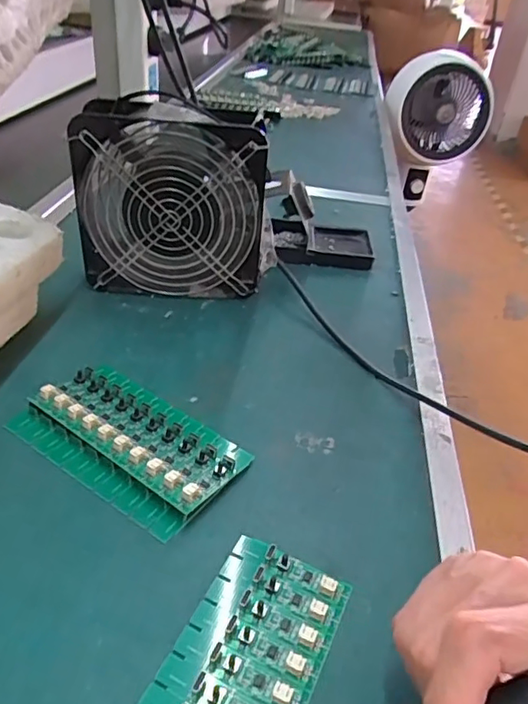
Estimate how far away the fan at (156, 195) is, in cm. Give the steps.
Endpoints: (168, 95), (168, 296)
True span: about 17.2 cm
Span in pixels = 296 - 95 = 201 px
Focal length: about 550 px
Depth = focal length * true span / span in pixels = 550 * 17.2 / 201 = 47.1 cm
